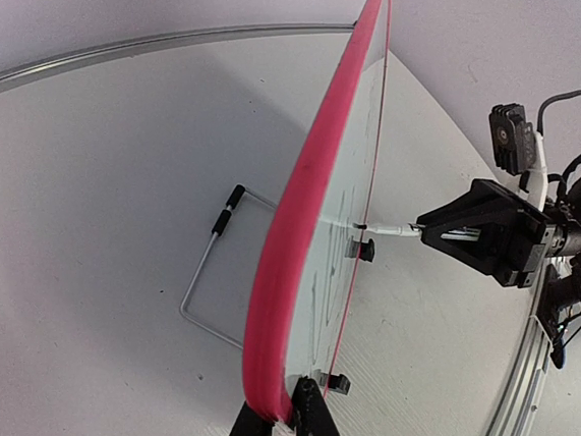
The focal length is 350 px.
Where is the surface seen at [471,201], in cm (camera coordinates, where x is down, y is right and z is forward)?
(-1.4, 15.8, 27.4)

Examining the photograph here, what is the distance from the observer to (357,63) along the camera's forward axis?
8.2 cm

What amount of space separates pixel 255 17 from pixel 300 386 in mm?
642

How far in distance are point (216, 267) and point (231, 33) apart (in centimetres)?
42.1

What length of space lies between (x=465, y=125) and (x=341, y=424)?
748 mm

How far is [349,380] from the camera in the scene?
32.5 cm

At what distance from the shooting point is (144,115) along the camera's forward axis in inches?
14.21

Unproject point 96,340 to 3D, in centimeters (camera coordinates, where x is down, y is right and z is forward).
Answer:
(10.0, -15.7, 23.9)

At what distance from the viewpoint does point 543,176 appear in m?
0.240

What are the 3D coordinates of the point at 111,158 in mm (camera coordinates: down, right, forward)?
(-61, -183, 319)

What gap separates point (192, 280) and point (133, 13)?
1.232 ft

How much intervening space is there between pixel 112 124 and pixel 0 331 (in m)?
0.240

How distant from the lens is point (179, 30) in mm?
479

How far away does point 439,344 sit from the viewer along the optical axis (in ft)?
1.319

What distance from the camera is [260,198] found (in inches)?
15.02

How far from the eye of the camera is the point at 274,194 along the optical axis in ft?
1.294

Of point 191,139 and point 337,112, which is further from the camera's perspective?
point 191,139

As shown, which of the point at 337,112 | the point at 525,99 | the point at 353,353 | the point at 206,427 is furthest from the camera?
the point at 525,99

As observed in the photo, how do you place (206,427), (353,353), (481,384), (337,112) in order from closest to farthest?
(337,112), (206,427), (353,353), (481,384)

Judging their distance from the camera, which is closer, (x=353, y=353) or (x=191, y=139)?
(x=353, y=353)

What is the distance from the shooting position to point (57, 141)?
29.6cm

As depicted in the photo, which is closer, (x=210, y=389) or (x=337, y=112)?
(x=337, y=112)

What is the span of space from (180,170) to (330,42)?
47.7cm
